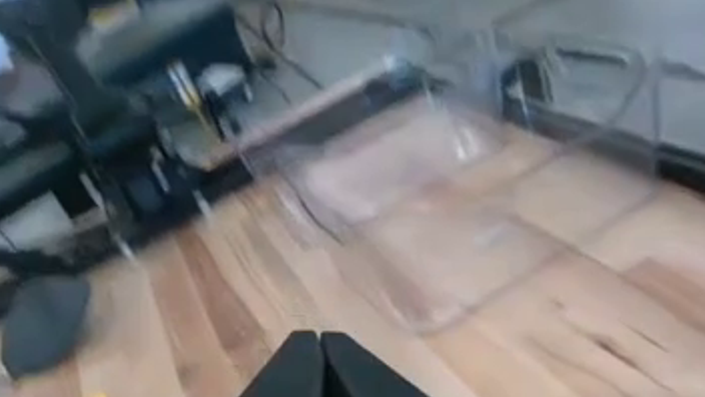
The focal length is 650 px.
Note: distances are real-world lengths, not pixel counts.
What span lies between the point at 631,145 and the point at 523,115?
0.445 feet

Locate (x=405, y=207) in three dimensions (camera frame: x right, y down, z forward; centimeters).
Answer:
(4.7, 0.9, 62.9)

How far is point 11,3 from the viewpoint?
0.462 m

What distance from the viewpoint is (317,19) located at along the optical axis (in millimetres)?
5245

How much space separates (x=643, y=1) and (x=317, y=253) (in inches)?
121.57

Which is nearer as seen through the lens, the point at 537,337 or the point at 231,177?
the point at 537,337

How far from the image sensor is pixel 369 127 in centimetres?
82.4

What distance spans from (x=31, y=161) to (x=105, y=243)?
390 millimetres

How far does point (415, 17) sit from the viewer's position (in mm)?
4280

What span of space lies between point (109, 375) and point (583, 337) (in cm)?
39.0

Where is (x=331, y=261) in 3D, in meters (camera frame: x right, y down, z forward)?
(-0.021, 0.058, 0.591)

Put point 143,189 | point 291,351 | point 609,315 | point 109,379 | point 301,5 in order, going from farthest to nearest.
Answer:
point 301,5 → point 143,189 → point 109,379 → point 609,315 → point 291,351

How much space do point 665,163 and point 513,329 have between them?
18.6 cm

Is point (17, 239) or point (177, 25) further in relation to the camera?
point (177, 25)

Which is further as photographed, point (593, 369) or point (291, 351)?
point (593, 369)

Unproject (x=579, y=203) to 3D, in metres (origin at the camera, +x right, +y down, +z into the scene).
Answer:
(0.176, 0.005, 0.544)

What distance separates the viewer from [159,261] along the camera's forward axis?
27.94 inches

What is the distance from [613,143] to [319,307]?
0.277 metres

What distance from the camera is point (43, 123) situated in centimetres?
105.8

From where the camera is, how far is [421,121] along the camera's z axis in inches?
31.00

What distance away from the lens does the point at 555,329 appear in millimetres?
436

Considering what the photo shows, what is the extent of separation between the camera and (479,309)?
473 millimetres

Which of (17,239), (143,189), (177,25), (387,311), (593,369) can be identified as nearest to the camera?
(593,369)
